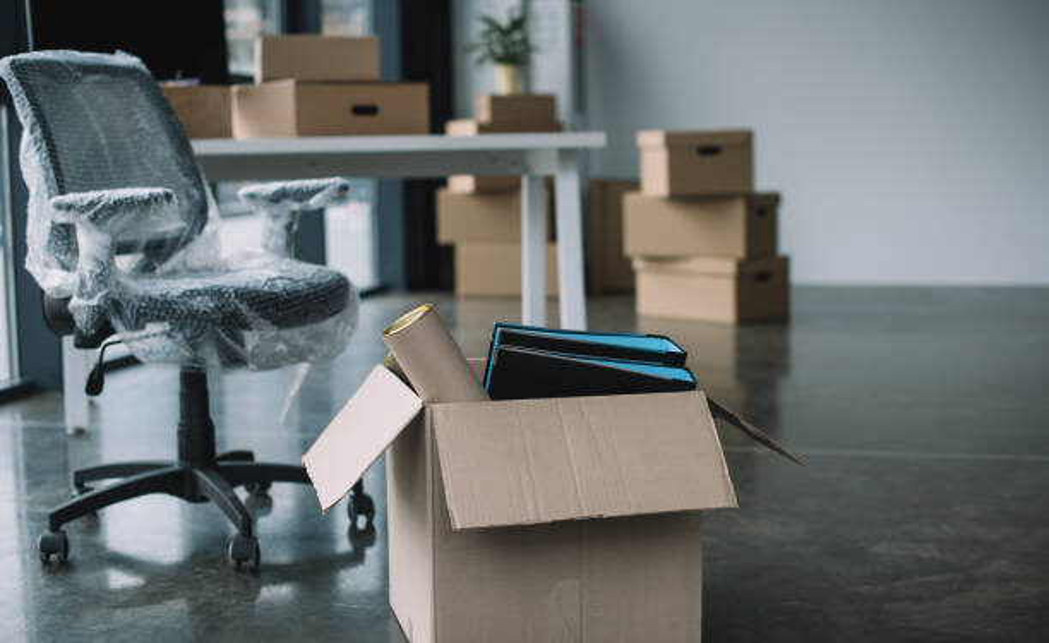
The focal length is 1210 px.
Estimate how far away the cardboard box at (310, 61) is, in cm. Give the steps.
Opposite edges: (254, 59), (381, 57)
True size ≈ 29.6 cm
Size in pixels = √((381 - 254)² + (59 - 57)²) = 127 px
Distance = focal length · true size / size in pixels = 1210 · 29.6 / 127 = 282.0 cm
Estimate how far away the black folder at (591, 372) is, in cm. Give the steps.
Opposite edges: (486, 378), (695, 378)
True size ≈ 26.0 cm
Size in pixels = 695 - 486 = 209 px
Distance = focal length · true size / size in pixels = 1210 · 26.0 / 209 = 150.5 cm
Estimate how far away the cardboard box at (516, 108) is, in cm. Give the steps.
Opposite edges: (475, 108), (556, 108)
True size ≈ 37.4 cm
Size in pixels = 556 - 475 = 81 px
Distance = focal length · true size / size in pixels = 1210 · 37.4 / 81 = 558.7 cm
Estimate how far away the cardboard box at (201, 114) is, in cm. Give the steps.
Opposite edges: (163, 91), (231, 91)
True size ≈ 16.1 cm
Size in pixels = 231 - 163 = 68 px
Distance = focal length · true size / size in pixels = 1210 · 16.1 / 68 = 286.5 cm
